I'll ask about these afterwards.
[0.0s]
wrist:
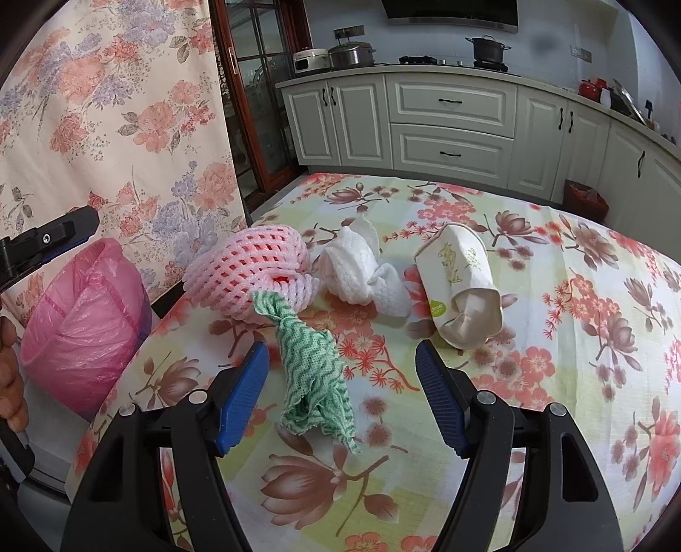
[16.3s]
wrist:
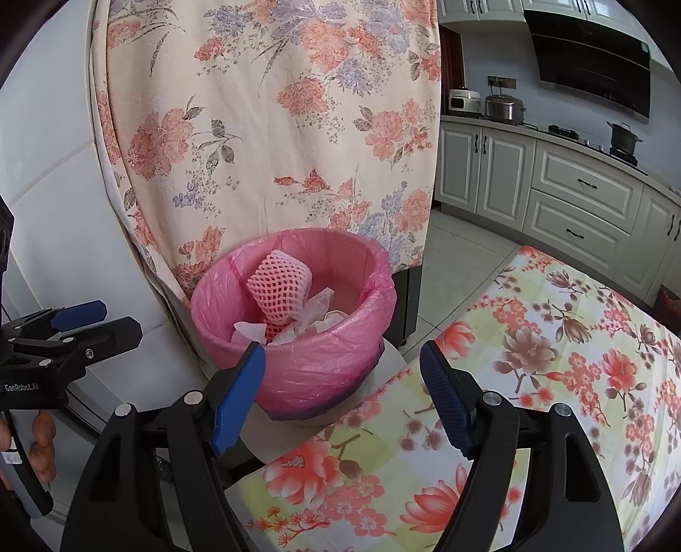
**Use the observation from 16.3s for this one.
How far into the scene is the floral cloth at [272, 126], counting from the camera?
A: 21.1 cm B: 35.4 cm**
B

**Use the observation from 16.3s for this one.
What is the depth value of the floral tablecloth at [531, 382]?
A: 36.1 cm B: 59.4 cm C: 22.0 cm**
C

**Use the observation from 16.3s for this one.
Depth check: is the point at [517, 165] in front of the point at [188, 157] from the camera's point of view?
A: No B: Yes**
A

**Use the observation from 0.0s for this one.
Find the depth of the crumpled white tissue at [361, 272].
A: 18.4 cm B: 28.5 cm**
A

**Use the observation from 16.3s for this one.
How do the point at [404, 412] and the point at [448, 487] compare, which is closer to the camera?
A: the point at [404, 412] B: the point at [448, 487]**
B

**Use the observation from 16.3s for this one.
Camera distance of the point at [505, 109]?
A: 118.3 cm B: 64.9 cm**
A

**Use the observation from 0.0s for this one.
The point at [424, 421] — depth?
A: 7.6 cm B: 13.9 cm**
B

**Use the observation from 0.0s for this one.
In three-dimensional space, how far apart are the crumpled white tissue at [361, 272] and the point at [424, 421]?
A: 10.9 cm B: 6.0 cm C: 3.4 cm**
A

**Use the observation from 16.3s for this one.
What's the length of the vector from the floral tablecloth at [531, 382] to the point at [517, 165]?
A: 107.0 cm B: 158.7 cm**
B

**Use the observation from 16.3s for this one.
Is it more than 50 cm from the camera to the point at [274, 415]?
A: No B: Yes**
A

